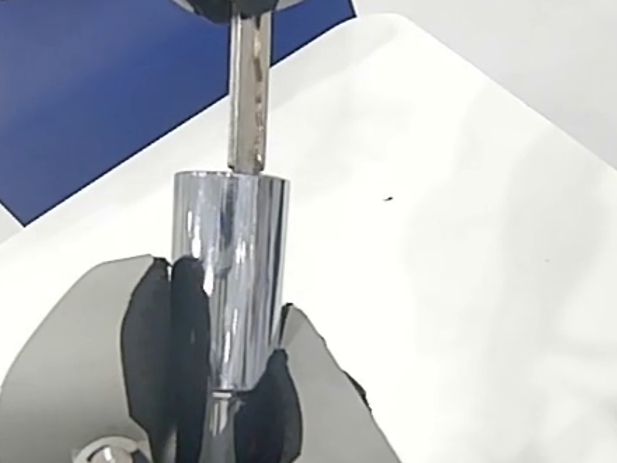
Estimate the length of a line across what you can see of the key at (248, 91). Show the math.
True size: about 2.4 cm
Edges: (244, 171), (252, 19)
Size in the image = sqrt((252 - 244)^2 + (171 - 19)^2) = 152 px
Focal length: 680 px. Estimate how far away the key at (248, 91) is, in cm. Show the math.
Distance = focal length * true size / size in the image = 680 * 2.4 / 152 = 10.7 cm
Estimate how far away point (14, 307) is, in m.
0.570
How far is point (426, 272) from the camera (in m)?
0.413
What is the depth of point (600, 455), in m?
0.318
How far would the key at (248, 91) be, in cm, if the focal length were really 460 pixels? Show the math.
Distance = focal length * true size / size in the image = 460 * 2.4 / 152 = 7.3 cm
